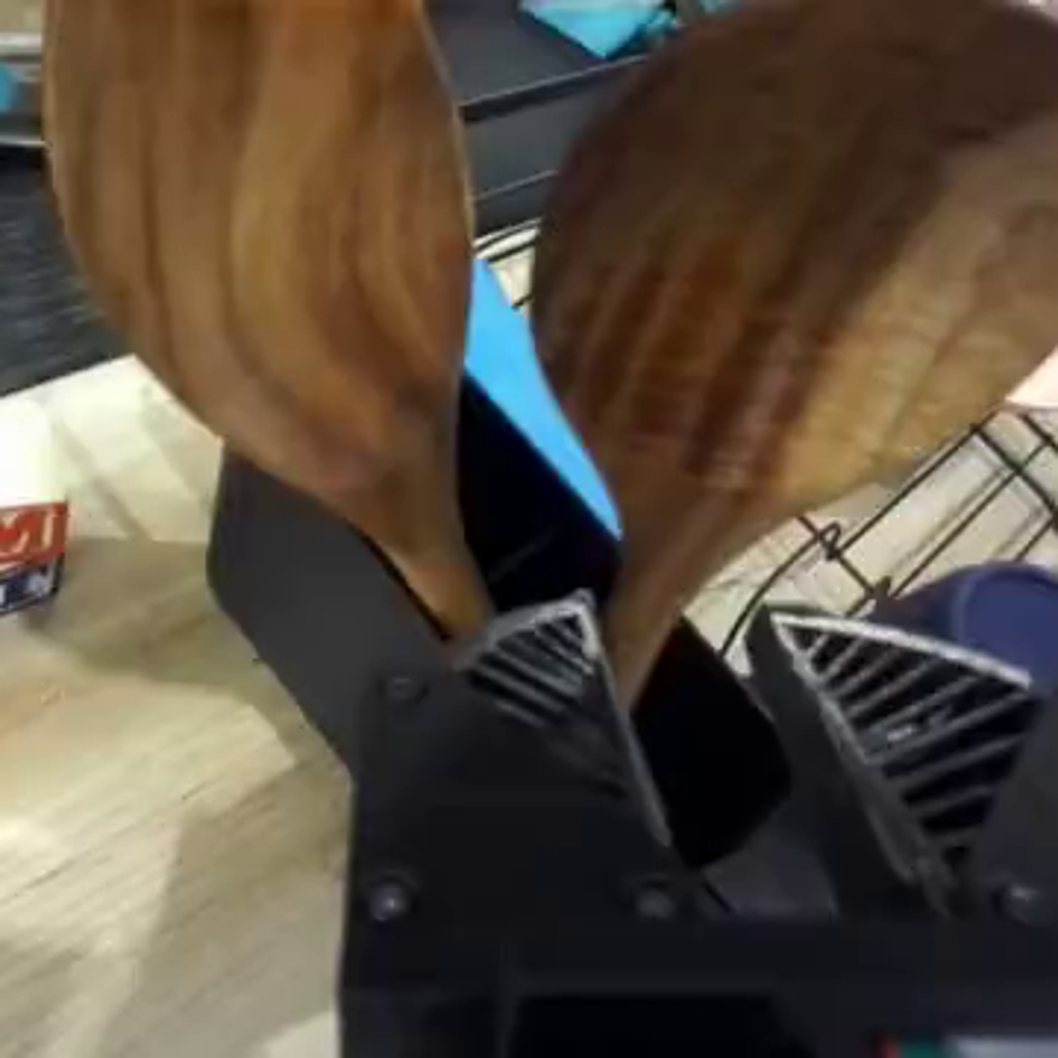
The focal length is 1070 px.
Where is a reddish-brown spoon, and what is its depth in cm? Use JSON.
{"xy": [248, 116], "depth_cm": 14.9}
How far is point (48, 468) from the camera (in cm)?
27.7
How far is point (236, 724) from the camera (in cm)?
32.3
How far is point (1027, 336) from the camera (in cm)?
15.9
